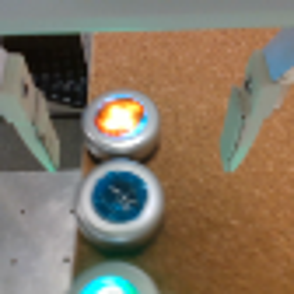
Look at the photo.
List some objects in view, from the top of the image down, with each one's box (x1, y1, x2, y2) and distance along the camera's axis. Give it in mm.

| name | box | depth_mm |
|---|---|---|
| black keyboard | [4, 35, 88, 108] | 1898 |
| round silver metal container | [80, 91, 161, 161] | 303 |
| round silver metal container | [77, 158, 164, 248] | 262 |
| perforated metal plate | [0, 172, 80, 294] | 773 |
| round silver metal container | [70, 262, 158, 294] | 249 |

